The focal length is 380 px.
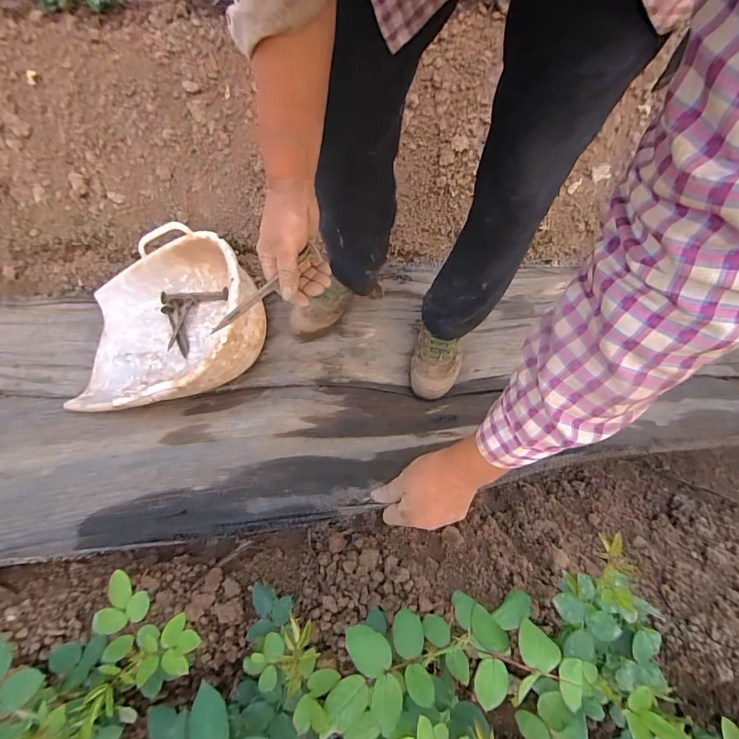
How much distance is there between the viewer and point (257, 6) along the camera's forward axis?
299 mm

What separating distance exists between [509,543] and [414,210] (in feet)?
2.41

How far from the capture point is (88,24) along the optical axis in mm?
805

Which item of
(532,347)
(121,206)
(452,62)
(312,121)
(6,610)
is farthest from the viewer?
(121,206)

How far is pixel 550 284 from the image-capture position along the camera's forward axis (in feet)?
3.04

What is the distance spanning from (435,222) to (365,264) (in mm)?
311

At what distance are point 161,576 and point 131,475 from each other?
15.7 cm

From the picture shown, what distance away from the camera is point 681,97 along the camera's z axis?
153 millimetres

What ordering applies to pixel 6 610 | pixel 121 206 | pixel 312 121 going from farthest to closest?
pixel 121 206, pixel 6 610, pixel 312 121

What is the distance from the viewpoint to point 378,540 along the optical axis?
0.52 m

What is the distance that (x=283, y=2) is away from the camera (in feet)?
0.97

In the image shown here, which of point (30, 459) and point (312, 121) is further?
point (30, 459)

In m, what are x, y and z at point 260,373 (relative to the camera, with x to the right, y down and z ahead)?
(-0.234, 0.008, 0.817)

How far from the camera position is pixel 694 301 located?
0.597 ft

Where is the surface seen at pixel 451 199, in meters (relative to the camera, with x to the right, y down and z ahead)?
(0.193, -0.400, 0.898)

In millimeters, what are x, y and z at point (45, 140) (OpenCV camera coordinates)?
(-744, -527, 876)

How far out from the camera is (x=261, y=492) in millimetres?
462

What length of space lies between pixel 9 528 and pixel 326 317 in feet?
1.92

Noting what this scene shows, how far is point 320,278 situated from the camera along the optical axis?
45.8 cm

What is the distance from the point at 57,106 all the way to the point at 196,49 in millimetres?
339

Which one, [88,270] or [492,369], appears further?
[88,270]

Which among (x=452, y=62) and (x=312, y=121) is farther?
(x=452, y=62)

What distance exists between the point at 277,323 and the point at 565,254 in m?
0.72
